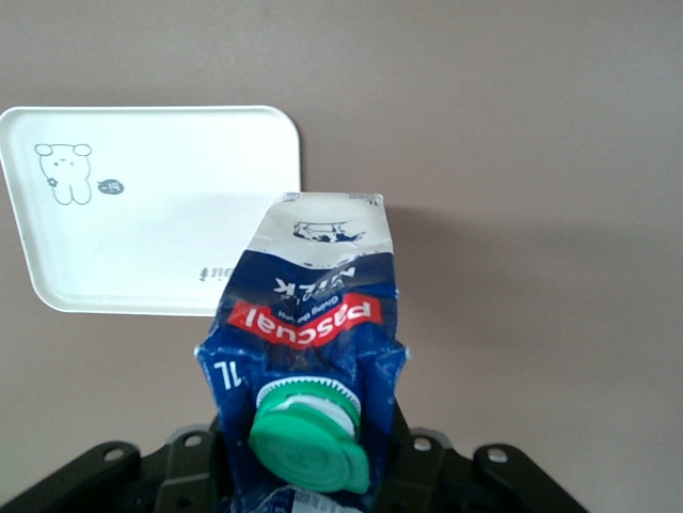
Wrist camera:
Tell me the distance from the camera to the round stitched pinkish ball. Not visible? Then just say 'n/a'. n/a
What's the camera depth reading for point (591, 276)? 43.4 cm.
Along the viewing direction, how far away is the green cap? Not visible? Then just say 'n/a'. 10.9 cm.
